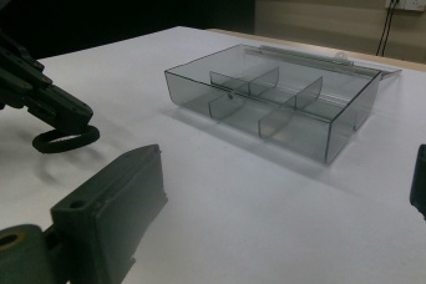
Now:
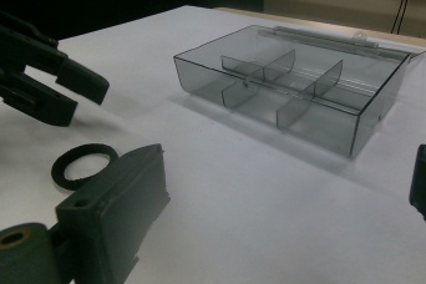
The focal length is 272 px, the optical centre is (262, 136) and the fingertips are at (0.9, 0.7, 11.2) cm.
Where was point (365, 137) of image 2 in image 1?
[340, 145]
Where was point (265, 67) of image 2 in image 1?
[251, 83]
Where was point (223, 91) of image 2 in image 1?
[210, 103]
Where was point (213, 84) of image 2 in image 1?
[201, 97]
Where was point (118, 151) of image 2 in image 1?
[110, 159]
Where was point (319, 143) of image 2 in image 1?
[298, 151]
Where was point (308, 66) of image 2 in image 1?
[291, 82]
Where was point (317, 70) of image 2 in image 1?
[299, 86]
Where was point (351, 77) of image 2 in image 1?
[331, 93]
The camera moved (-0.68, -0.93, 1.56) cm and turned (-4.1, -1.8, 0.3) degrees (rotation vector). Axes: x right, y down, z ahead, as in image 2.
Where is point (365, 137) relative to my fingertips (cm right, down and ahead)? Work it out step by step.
Same point in image 1: (340, 145)
Lens distortion: small
With the camera's turn undone = (340, 145) rotated by (4.1, 1.8, -0.3) degrees = (349, 125)
Shift in x = 349 - 365 = -16 px
Pixels from centre = 349 - 262 = 87 px
Depth = (focal length * move right - pixels from centre * move ahead) / shift = (272 * (-0.68) - 87 * 1.56) / (-16) = (-184.96 - 135.72) / (-16) = -320.68 / (-16) = 20.0 cm
Right of the camera = (x - centre x) * depth / focal length = (365 - 262) * 20.0 / 272 = 7.6 cm
Down from the camera = (y - centre y) * depth / focal length = (137 - 136) * 20.0 / 272 = 0.1 cm
Offset = (right, down, depth) - fingertips = (7.6, 0.1, 20.0) - (0.9, 0.7, 11.2) = (6.7, -0.6, 8.8) cm
Between the fingers? no
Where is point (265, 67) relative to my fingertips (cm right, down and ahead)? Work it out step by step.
Same point in image 1: (251, 83)
Lens distortion: small
With the camera's turn undone = (251, 83) rotated by (4.1, 1.8, -0.3) degrees = (259, 63)
Shift in x = 259 - 265 = -6 px, too small to triangulate
Estimated depth ~ 27.2 cm
Right of the camera = (x - centre x) * depth / focal length = (265 - 262) * 27.2 / 272 = 0.3 cm
Down from the camera = (y - centre y) * depth / focal length = (67 - 136) * 27.2 / 272 = -6.9 cm
Offset = (right, down, depth) - fingertips = (0.3, -6.9, 27.2) - (0.9, 0.7, 11.2) = (-0.6, -7.6, 16.0) cm
Between the fingers? no
